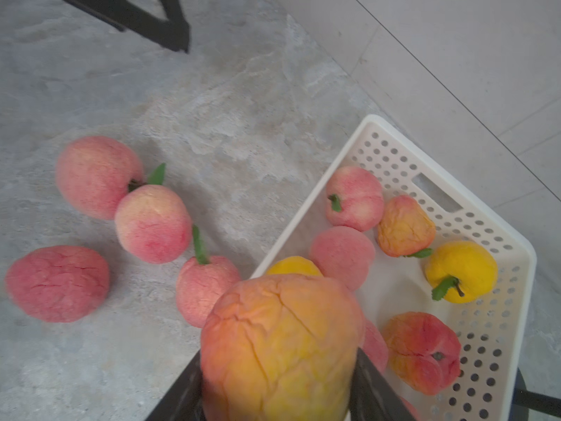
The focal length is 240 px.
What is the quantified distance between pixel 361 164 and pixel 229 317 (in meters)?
0.285

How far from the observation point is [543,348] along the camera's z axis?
340mm

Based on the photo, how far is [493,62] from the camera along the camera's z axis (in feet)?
1.050

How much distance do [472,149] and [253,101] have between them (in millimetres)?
354

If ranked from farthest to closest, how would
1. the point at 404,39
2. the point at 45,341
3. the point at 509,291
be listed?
the point at 404,39, the point at 509,291, the point at 45,341

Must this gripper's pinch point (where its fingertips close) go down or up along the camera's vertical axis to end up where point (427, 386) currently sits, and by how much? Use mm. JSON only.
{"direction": "down", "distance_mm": 105}

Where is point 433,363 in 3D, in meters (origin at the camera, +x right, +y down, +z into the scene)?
(0.149, 0.140, 0.226)

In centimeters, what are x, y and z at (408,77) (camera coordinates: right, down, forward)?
(20.4, -19.8, 39.1)

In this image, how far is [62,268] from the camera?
0.187 metres

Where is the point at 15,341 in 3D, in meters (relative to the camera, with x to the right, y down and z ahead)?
(-0.240, 0.110, 0.204)

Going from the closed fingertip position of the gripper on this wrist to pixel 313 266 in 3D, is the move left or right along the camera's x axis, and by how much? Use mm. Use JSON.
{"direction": "right", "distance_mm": 32}

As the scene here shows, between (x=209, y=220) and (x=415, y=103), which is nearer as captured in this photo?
(x=209, y=220)

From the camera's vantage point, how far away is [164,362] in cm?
22.5

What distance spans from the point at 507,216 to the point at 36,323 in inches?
25.30

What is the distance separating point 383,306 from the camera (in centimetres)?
30.0

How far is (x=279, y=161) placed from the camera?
0.342m

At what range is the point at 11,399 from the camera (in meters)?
0.190

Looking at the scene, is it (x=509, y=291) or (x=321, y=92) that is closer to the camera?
(x=509, y=291)

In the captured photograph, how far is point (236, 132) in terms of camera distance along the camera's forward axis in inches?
13.67

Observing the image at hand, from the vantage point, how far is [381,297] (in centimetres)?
30.3

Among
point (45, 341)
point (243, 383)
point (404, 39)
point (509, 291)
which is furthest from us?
point (404, 39)

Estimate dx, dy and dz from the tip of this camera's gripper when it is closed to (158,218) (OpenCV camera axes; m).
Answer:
(-0.108, -0.048, 0.115)

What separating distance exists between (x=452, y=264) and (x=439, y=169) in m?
0.107

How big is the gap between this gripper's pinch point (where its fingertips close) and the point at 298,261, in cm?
13.6

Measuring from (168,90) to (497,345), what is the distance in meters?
0.496

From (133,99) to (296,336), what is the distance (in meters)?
0.368

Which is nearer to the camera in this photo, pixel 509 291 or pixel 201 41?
pixel 509 291
